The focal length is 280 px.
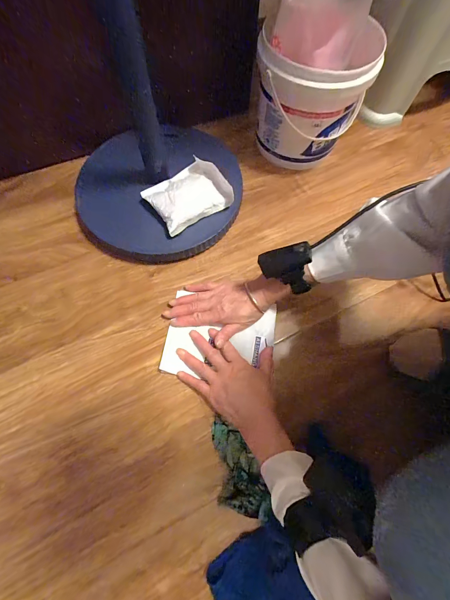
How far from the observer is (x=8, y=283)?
485mm

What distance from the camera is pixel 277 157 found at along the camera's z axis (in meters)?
0.574

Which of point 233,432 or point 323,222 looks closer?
point 233,432

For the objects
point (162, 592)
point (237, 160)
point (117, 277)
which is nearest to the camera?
point (162, 592)

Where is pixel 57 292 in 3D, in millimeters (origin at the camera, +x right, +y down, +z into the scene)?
(-287, -13, 479)

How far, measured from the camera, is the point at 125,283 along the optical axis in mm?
485

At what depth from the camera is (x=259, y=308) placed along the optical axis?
437 mm

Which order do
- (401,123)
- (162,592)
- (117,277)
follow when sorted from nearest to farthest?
(162,592) → (117,277) → (401,123)

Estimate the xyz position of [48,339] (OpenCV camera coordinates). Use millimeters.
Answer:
(-285, 64, 452)

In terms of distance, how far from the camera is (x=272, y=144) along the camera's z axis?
1.821 feet

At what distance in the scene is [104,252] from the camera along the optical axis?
1.661 ft

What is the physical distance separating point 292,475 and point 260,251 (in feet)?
1.170

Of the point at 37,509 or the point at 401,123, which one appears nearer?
the point at 37,509

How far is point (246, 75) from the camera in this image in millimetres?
483

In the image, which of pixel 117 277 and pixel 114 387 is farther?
pixel 117 277

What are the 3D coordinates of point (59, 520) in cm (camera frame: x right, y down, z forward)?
(-22.1, 29.5, 37.5)

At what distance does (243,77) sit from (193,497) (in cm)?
66.8

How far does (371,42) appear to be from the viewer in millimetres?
571

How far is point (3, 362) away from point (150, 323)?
23.2 cm

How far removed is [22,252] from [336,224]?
583 mm

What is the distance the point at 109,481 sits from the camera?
39.0cm

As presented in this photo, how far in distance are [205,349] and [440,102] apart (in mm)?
823

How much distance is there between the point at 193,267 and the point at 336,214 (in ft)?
0.961
